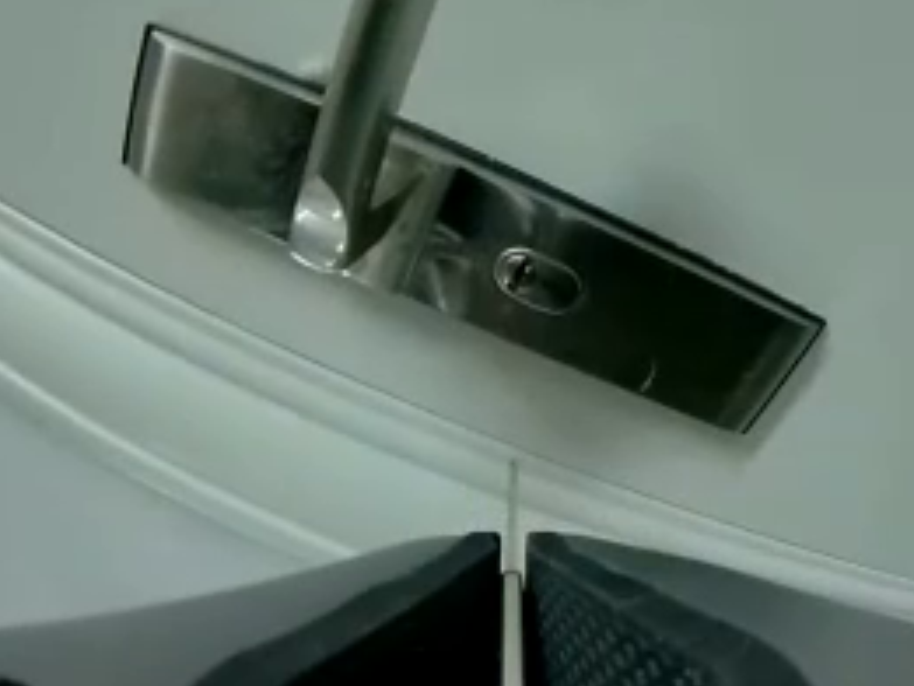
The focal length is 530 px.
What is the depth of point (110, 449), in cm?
25.8
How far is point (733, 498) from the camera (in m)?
0.265
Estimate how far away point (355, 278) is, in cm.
22.5
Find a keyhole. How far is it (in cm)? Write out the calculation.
Location: (541, 274)
Edge pixels: (495, 260), (576, 301)
Size in the image = √((576 - 495)² + (301 - 260)²) = 91 px
Actual size ≈ 3.8 cm
Distance from the camera = focal length × actual size / size in the image = 530 × 3.8 / 91 = 22.1 cm
